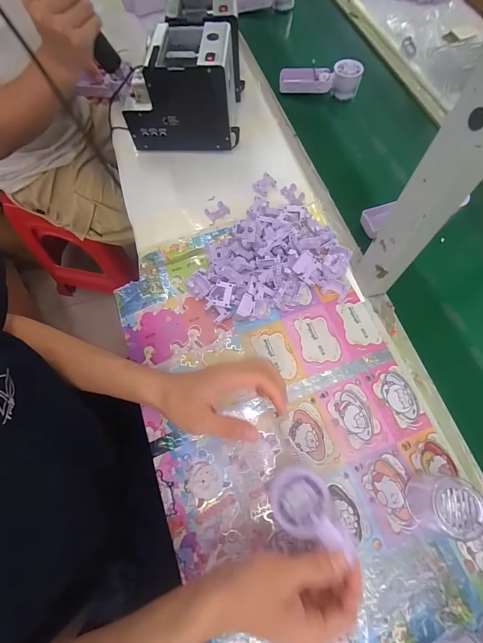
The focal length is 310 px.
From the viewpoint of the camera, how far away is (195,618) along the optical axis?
0.267m

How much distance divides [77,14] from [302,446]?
682 millimetres

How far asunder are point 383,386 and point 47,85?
2.263ft

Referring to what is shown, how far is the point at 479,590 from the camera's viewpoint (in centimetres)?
33.2

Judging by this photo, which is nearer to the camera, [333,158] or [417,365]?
[417,365]

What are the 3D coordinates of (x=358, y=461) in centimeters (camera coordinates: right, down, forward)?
(14.2, 16.9, 38.2)

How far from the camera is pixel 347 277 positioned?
46.3cm

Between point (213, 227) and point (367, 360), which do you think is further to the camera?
point (213, 227)

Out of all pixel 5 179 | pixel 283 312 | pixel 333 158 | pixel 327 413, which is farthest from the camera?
pixel 5 179

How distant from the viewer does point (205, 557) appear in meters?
0.352

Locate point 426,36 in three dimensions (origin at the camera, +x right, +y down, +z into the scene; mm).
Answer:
(436, -672, 710)

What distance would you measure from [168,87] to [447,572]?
75.1 centimetres

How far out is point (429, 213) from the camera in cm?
30.4

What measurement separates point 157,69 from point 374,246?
0.431 metres

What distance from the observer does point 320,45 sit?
945mm

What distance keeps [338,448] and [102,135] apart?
102.3cm

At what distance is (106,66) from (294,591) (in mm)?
770

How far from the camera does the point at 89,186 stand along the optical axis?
810 millimetres

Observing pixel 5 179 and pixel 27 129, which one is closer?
pixel 27 129

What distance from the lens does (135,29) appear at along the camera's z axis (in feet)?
2.912

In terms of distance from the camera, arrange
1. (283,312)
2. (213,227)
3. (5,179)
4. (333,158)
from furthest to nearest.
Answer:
1. (5,179)
2. (333,158)
3. (213,227)
4. (283,312)

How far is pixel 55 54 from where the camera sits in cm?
48.3

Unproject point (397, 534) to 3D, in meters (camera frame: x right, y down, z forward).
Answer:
(0.174, 0.237, 0.353)
